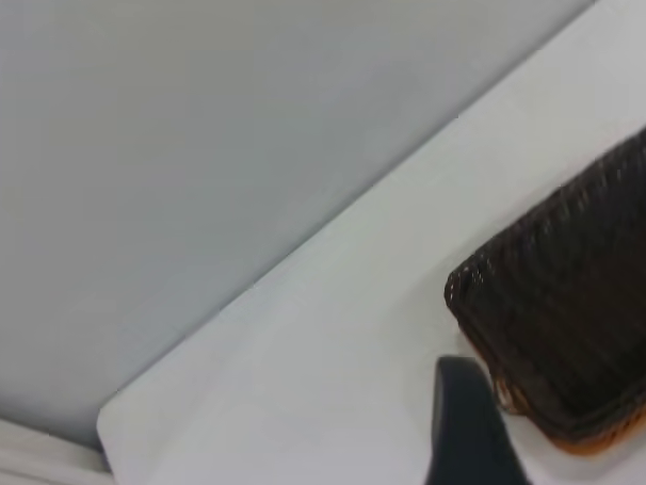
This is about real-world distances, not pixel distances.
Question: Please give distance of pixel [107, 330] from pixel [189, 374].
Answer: About 126 mm.

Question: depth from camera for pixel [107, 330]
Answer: About 831 mm.

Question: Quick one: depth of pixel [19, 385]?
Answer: About 809 mm.

